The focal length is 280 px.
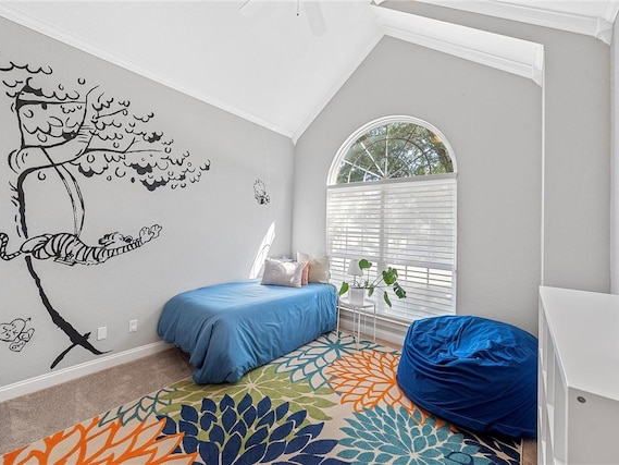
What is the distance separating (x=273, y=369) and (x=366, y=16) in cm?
369

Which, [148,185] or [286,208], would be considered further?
[286,208]

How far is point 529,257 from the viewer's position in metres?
2.48

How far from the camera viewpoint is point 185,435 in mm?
1731

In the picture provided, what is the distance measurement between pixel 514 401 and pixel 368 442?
3.09ft

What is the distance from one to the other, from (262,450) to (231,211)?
2443mm

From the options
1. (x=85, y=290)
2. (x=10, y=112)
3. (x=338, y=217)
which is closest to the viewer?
(x=10, y=112)

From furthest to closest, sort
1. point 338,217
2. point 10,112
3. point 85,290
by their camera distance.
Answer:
1. point 338,217
2. point 85,290
3. point 10,112

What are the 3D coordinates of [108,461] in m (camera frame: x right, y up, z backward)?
(-1.10, -1.25, -1.53)

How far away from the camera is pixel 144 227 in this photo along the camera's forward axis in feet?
8.80

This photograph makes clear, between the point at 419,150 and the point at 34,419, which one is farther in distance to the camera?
the point at 419,150

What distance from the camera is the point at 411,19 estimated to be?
270 centimetres

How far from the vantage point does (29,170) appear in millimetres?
2065

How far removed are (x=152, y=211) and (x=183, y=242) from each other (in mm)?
434

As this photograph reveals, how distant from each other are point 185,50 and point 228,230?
6.11 feet

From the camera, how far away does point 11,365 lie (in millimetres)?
2009

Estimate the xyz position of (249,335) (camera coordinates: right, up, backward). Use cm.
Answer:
(-52, -89, -243)

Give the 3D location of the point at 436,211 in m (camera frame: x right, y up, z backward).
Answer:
(1.34, 0.22, -3.00)

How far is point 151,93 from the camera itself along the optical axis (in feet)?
8.91

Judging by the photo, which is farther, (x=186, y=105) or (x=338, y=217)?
(x=338, y=217)

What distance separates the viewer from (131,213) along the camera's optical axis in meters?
2.60

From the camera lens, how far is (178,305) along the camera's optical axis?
106 inches

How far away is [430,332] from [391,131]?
2304mm
